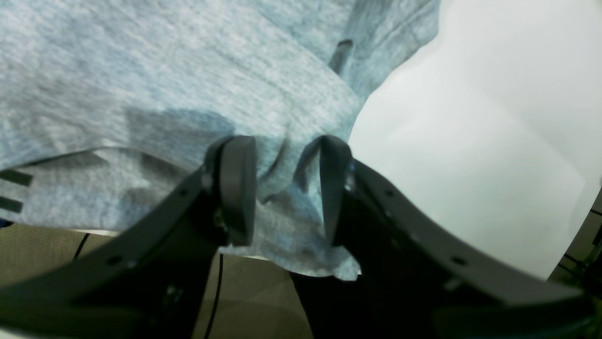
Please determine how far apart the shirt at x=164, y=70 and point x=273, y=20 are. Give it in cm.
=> Approximately 5.3 cm.
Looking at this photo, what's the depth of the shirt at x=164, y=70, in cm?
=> Its depth is about 10.8 cm.
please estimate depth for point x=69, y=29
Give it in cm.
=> Looks like 10.3 cm.
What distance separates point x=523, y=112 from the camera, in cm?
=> It's about 19.1 cm away.
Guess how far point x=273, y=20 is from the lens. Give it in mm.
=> Close to 117 mm.
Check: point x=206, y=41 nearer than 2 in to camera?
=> No.
